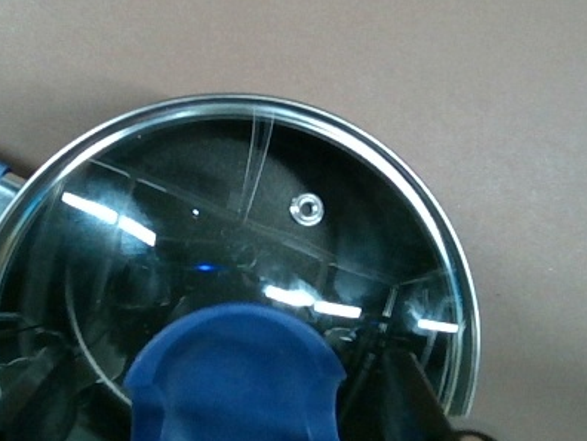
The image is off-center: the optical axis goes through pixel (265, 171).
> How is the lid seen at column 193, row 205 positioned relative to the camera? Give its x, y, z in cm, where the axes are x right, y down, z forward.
(-2.6, 1.2, 20.7)
